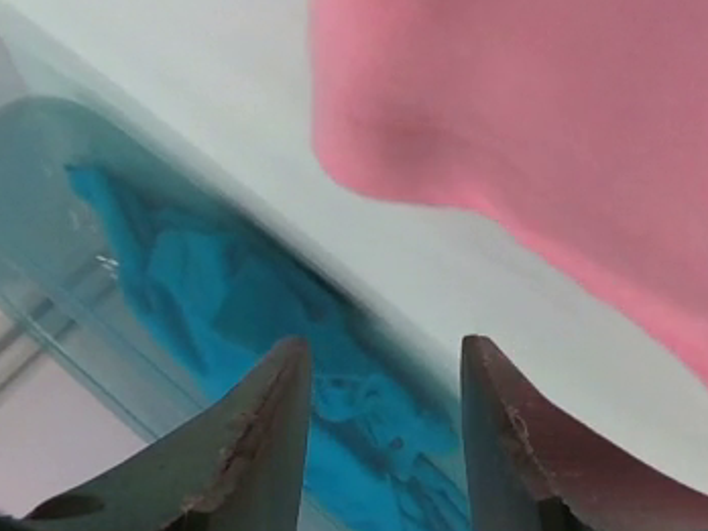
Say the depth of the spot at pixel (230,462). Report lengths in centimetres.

Close to 8.8 cm.

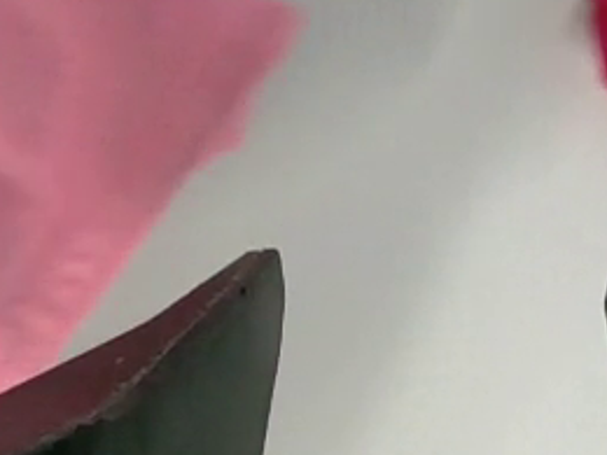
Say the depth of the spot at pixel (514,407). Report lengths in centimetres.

Close to 26.6 cm.

